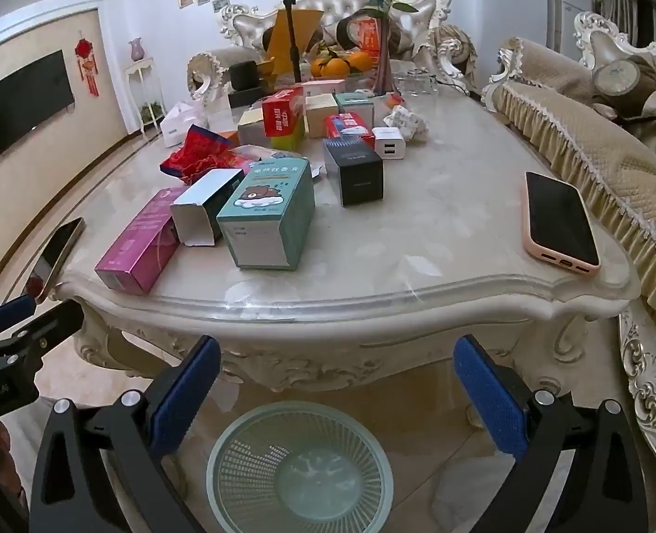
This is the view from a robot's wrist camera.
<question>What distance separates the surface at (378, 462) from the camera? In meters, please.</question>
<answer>Roughly 0.304 m</answer>
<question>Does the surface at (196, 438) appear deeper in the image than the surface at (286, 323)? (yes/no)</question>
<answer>Yes</answer>
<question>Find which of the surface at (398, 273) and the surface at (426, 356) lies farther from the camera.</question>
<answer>The surface at (426, 356)</answer>
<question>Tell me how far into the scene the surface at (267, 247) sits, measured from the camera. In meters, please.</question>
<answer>Roughly 0.187 m</answer>
